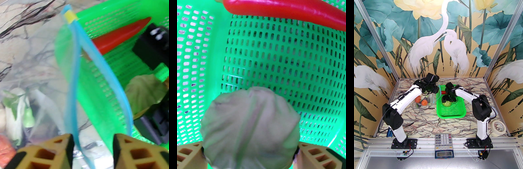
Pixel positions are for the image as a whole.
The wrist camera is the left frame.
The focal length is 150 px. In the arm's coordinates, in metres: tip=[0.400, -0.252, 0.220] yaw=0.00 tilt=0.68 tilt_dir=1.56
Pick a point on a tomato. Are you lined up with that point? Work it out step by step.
Tomato: at (1, 150)
Where the gripper would land if lowered straight down: (85, 115)
Offset right in the picture ≈ -0.184 m
Offset up in the picture ≈ -0.102 m
Picture right, in the arm's axes = (cos(yaw), sin(yaw)) = (cos(0.00), sin(0.00)) = (1.000, 0.000)
Picture up, in the arm's axes = (-sin(yaw), cos(yaw)) = (0.000, 1.000)
Move = offset right * picture right + offset up * picture up = -0.184 * (1.000, 0.000) + (-0.102) * (0.000, 1.000) = (-0.184, -0.102) m
Target = tip + move = (0.400, -0.252) + (-0.184, -0.102) = (0.216, -0.354) m
Distance to move = sqrt((-0.184)^2 + (-0.102)^2) = 0.210 m
Lined up (within 0.02 m)? 0.210 >= 0.02, so no
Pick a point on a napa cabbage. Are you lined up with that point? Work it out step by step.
Napa cabbage: at (143, 91)
Where the gripper would land if lowered straight down: (85, 115)
Offset right in the picture ≈ 0.097 m
Offset up in the picture ≈ 0.033 m
Picture right, in the arm's axes = (cos(yaw), sin(yaw)) = (cos(0.00), sin(0.00)) = (1.000, 0.000)
Picture up, in the arm's axes = (-sin(yaw), cos(yaw)) = (0.000, 1.000)
Move = offset right * picture right + offset up * picture up = 0.097 * (1.000, 0.000) + 0.033 * (0.000, 1.000) = (0.097, 0.033) m
Target = tip + move = (0.400, -0.252) + (0.097, 0.033) = (0.497, -0.219) m
Distance to move = sqrt(0.097^2 + 0.033^2) = 0.102 m
Lined up (within 0.02 m)? 0.102 >= 0.02, so no
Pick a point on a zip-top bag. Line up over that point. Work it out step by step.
Zip-top bag: at (51, 76)
Where the gripper would land if lowered straight down: (85, 115)
Offset right in the picture ≈ -0.073 m
Offset up in the picture ≈ 0.069 m
Picture right, in the arm's axes = (cos(yaw), sin(yaw)) = (cos(0.00), sin(0.00)) = (1.000, 0.000)
Picture up, in the arm's axes = (-sin(yaw), cos(yaw)) = (0.000, 1.000)
Move = offset right * picture right + offset up * picture up = -0.073 * (1.000, 0.000) + 0.069 * (0.000, 1.000) = (-0.073, 0.069) m
Target = tip + move = (0.400, -0.252) + (-0.073, 0.069) = (0.327, -0.183) m
Distance to move = sqrt((-0.073)^2 + 0.069^2) = 0.100 m
Lined up already (within 0.02 m)? 0.100 >= 0.02, so no
